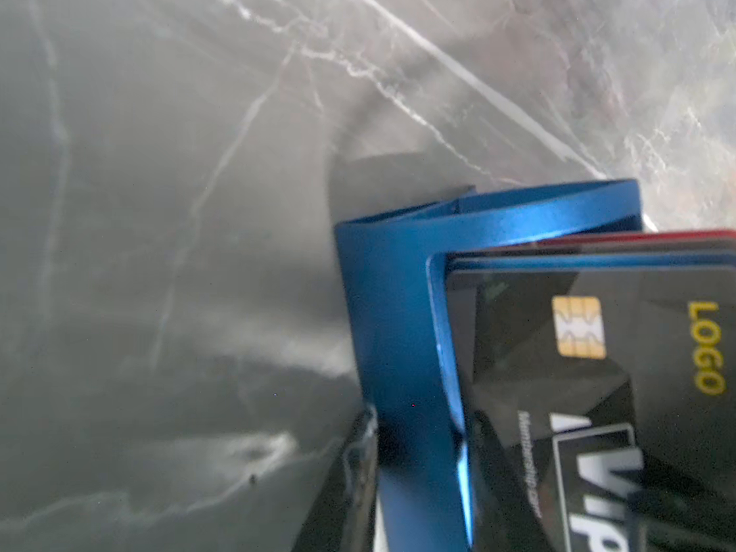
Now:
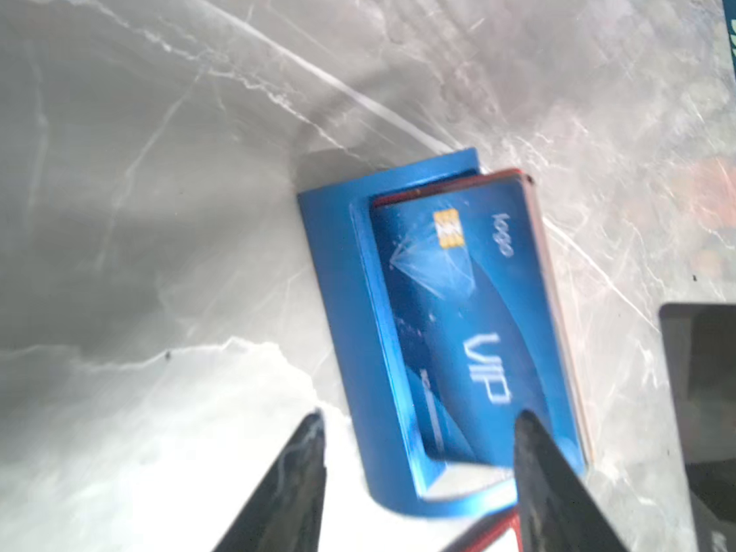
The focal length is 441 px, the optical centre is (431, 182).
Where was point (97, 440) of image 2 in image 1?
out of view
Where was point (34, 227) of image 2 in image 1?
[53, 311]
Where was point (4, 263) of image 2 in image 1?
[6, 376]
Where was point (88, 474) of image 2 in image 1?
out of view
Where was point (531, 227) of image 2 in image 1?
moved
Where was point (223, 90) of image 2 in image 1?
[322, 79]
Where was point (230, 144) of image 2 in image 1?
[331, 159]
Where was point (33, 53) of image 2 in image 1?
[42, 19]
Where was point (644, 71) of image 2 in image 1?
out of view
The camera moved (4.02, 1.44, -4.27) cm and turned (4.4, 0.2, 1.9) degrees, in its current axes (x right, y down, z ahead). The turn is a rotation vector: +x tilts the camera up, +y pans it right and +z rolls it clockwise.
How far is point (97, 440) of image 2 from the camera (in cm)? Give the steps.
Same point in image 1: out of view, so can't triangulate
Depth by eye: about 10.9 cm
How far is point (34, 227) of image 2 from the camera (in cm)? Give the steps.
Same point in image 1: (53, 311)
Lens distortion: small, but non-square pixels can throw off triangulation
Depth by eye: about 10.5 cm
